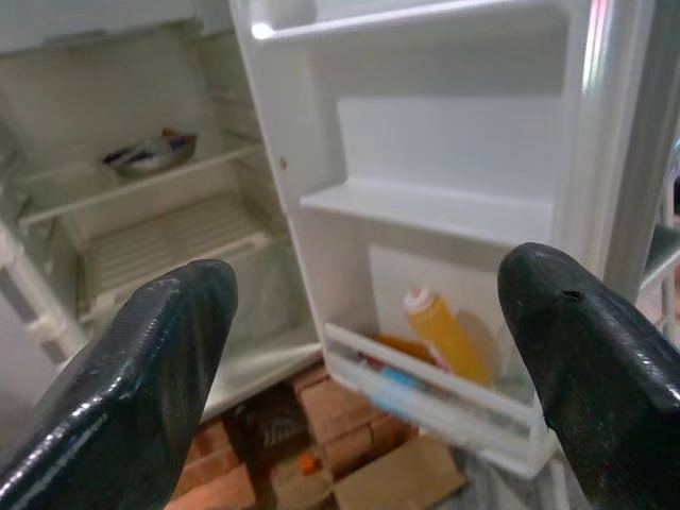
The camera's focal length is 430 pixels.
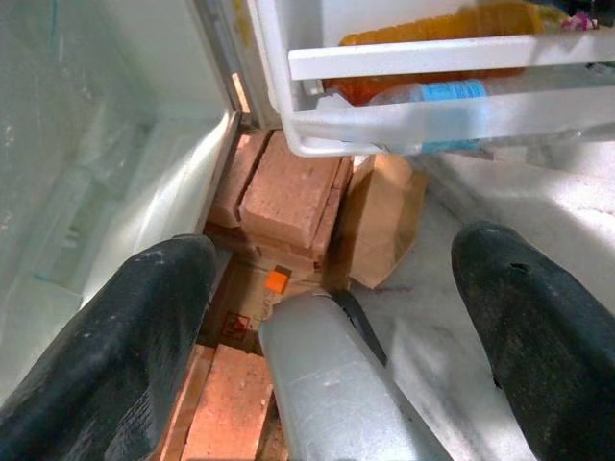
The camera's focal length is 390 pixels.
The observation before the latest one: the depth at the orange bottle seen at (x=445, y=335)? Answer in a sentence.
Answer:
It's 54cm away.
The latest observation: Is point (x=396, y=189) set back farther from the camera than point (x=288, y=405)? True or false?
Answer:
true
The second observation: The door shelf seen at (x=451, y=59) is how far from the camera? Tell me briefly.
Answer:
Maybe 31cm.
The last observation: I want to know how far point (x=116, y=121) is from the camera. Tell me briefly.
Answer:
Approximately 42cm.
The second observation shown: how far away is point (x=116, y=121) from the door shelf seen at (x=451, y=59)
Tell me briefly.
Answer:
34cm
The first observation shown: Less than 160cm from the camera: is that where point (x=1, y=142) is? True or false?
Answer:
true
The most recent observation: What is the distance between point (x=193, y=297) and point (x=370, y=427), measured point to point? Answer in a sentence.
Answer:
I'd say 13cm.
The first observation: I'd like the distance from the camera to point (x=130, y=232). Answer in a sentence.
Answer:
The depth is 89cm.
